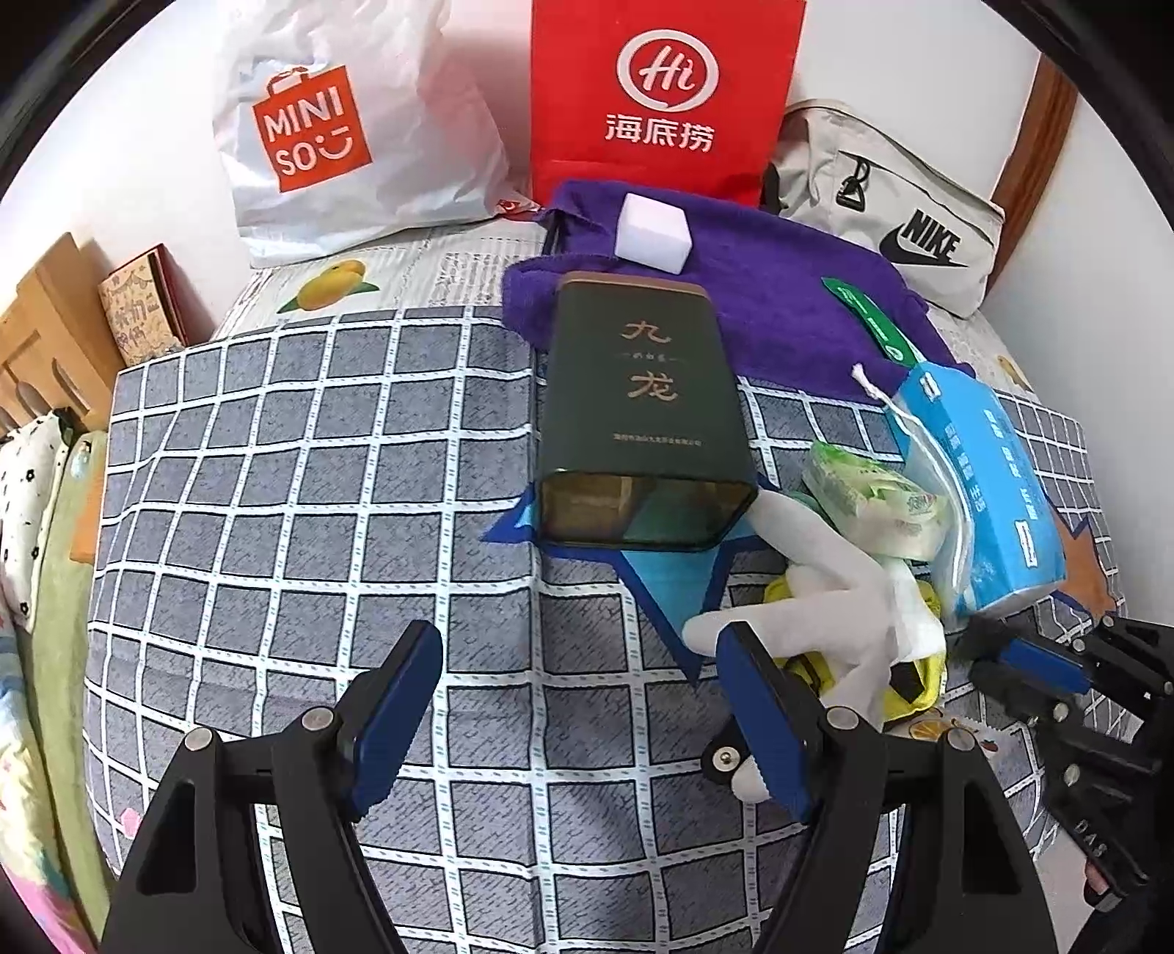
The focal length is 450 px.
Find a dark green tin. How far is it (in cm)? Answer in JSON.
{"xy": [646, 412], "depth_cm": 16.0}
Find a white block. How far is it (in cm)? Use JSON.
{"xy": [654, 228], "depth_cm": 27.7}
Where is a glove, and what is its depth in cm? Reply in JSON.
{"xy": [830, 588], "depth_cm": 14.7}
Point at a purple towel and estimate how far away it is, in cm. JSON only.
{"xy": [771, 294], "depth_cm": 30.8}
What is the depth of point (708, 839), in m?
0.140
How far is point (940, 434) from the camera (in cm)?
20.4
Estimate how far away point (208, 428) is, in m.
0.212
